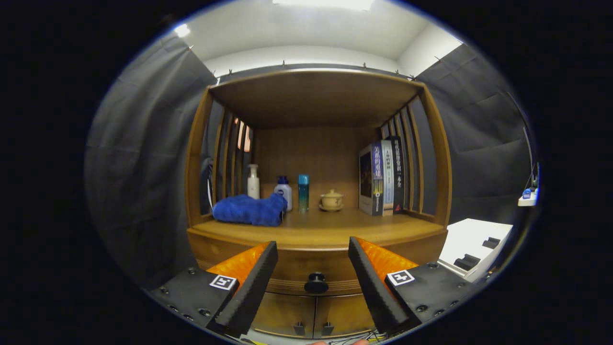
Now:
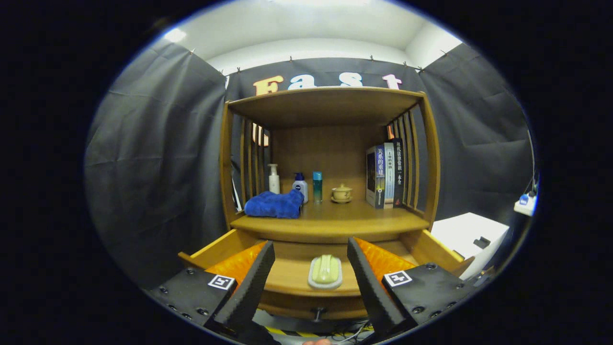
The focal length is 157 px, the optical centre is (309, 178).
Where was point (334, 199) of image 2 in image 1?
[322, 207]
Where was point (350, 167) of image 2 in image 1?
[341, 171]
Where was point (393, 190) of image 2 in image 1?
[393, 194]
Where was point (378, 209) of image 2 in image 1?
[375, 216]
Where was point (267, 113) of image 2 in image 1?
[251, 104]
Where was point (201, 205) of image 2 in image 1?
[177, 210]
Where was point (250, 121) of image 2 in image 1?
[232, 114]
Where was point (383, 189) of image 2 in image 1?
[381, 193]
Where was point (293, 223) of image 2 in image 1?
[272, 231]
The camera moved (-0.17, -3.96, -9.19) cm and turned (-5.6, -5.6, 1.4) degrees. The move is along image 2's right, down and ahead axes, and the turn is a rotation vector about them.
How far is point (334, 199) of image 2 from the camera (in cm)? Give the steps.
Same point in image 1: (322, 207)
Lens distortion: small
With the camera's turn undone = (322, 207) rotated by (5.6, 5.6, -1.4) degrees = (338, 191)
Parallax in y = 191 - 199 = -8 px, too small to triangulate
Depth by eye ~ 66.0 cm
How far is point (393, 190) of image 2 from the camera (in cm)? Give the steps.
Same point in image 1: (393, 194)
Lens distortion: too large to triangulate
Depth by eye ~ 49.8 cm
